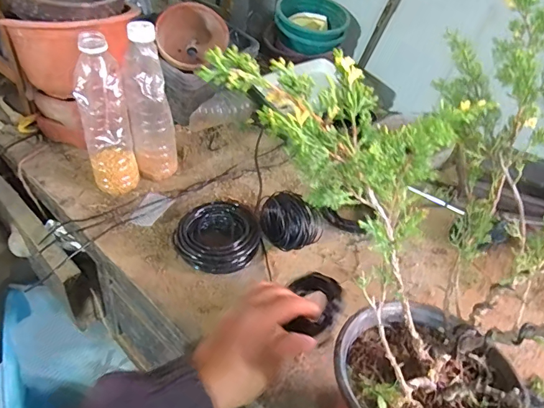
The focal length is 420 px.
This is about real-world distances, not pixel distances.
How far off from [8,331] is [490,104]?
763 millimetres

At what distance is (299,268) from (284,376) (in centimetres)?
14.2

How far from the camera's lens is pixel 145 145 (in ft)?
2.045

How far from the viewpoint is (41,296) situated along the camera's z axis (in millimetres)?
719

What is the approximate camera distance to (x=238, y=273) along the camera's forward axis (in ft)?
1.678

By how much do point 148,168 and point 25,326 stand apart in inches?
13.49

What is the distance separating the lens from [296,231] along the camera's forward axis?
0.510 metres

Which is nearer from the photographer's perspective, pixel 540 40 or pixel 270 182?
pixel 540 40

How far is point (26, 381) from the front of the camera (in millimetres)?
681

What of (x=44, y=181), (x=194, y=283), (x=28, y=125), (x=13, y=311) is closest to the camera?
(x=194, y=283)

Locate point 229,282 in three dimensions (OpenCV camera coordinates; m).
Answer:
(-0.050, 0.093, 0.502)

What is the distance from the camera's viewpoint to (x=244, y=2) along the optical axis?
1071mm

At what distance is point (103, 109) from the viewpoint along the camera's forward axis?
0.532 m

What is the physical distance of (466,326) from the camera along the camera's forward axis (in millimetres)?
323

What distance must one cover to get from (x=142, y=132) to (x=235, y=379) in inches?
15.42

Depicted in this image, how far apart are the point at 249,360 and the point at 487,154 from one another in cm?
25.5

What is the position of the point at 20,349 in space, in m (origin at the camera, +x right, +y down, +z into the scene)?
(-0.404, 0.235, 0.684)

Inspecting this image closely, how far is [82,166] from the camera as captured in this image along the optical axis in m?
0.635

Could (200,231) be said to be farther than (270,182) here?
No

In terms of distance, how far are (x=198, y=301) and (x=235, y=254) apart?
0.069m

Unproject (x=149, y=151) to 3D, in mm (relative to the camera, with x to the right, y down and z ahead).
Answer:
(-181, -78, 627)

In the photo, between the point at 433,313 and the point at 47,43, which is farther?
the point at 47,43

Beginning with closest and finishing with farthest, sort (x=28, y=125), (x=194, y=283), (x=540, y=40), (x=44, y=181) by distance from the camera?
(x=540, y=40) < (x=194, y=283) < (x=44, y=181) < (x=28, y=125)
